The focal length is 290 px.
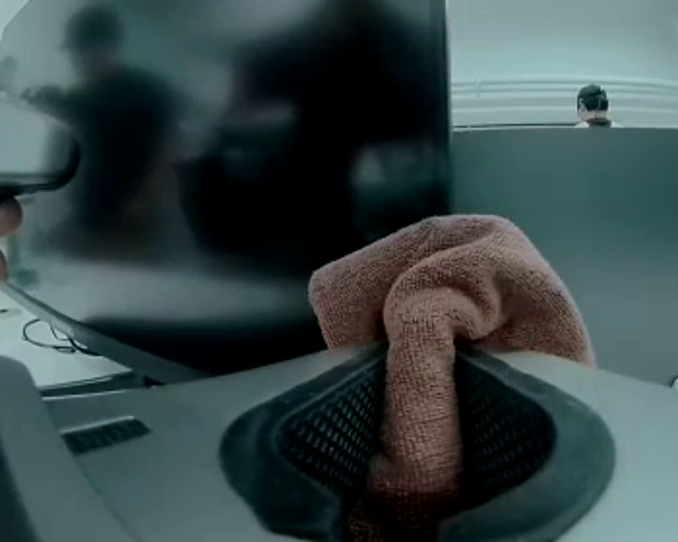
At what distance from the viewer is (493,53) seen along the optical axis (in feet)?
6.831

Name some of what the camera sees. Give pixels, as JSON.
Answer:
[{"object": "screen", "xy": [245, 74]}, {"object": "cloth", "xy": [452, 287]}]

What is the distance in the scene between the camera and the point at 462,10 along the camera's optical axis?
206.6 centimetres

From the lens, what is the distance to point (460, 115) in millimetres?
2641

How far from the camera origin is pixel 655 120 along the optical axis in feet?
5.465

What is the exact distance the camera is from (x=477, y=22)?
2038 mm

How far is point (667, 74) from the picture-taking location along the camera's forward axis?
1245 mm

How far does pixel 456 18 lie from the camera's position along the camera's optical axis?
2124 millimetres

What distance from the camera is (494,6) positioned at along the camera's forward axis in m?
1.894

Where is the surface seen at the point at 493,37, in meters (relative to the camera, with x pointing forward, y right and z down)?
(2.024, 1.440, -2.318)
